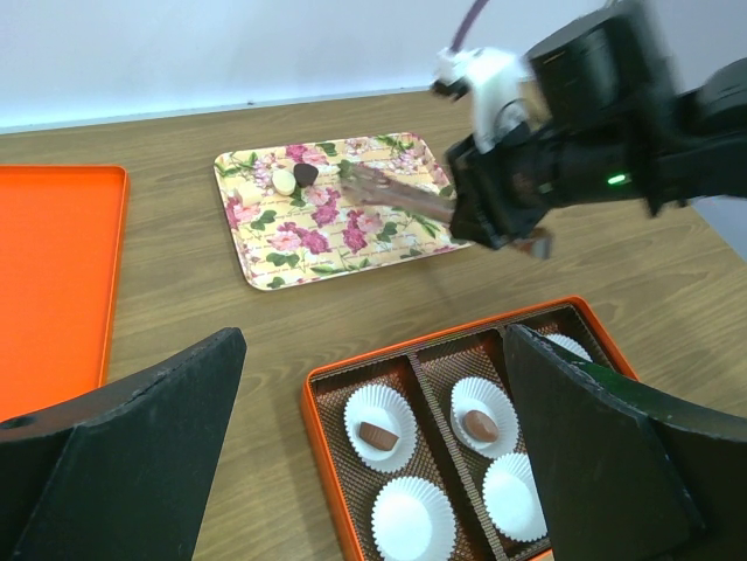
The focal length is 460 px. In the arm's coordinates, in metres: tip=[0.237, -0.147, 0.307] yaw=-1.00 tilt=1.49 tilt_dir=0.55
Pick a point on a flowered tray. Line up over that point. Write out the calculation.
Flowered tray: at (309, 236)
Going straight down, the gripper lands at: (313, 500)
Error right in the image ≈ -0.026 m
Error up in the image ≈ 0.283 m
Image right, in the arm's axes = (cos(yaw), sin(yaw)) = (cos(-1.00), sin(-1.00)) = (0.540, -0.841)
Image up, in the arm's axes = (-sin(yaw), cos(yaw)) = (0.841, 0.540)
Move = error right × image right + error up × image up = -0.026 × (0.540, -0.841) + 0.283 × (0.841, 0.540) = (0.224, 0.175) m
Target = tip + move = (0.237, -0.147) + (0.224, 0.175) = (0.461, 0.028) m
Length of the move = √(0.224² + 0.175²) = 0.284 m
Already lined up (within 0.02 m)? 0.284 ≥ 0.02, so no
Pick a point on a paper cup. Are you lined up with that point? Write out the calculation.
Paper cup: at (413, 523)
Going straight down, the gripper lands at: (313, 500)
Error right in the image ≈ 0.082 m
Error up in the image ≈ -0.018 m
Image right, in the arm's axes = (cos(yaw), sin(yaw)) = (cos(-1.00), sin(-1.00)) = (0.540, -0.841)
Image up, in the arm's axes = (-sin(yaw), cos(yaw)) = (0.841, 0.540)
Move = error right × image right + error up × image up = 0.082 × (0.540, -0.841) + (-0.018) × (0.841, 0.540) = (0.029, -0.079) m
Target = tip + move = (0.237, -0.147) + (0.029, -0.079) = (0.266, -0.226) m
Length of the move = √(0.029² + (-0.079)²) = 0.084 m
Lined up (within 0.02 m)? 0.084 ≥ 0.02, so no
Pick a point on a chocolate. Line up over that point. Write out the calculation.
Chocolate: at (371, 435)
Going straight down, the gripper lands at: (313, 500)
Error right in the image ≈ 0.047 m
Error up in the image ≈ 0.053 m
Image right, in the arm's axes = (cos(yaw), sin(yaw)) = (cos(-1.00), sin(-1.00)) = (0.540, -0.841)
Image up, in the arm's axes = (-sin(yaw), cos(yaw)) = (0.841, 0.540)
Move = error right × image right + error up × image up = 0.047 × (0.540, -0.841) + 0.053 × (0.841, 0.540) = (0.070, -0.011) m
Target = tip + move = (0.237, -0.147) + (0.070, -0.011) = (0.307, -0.158) m
Length of the move = √(0.070² + (-0.011)²) = 0.071 m
Already lined up (within 0.02 m)? 0.071 ≥ 0.02, so no
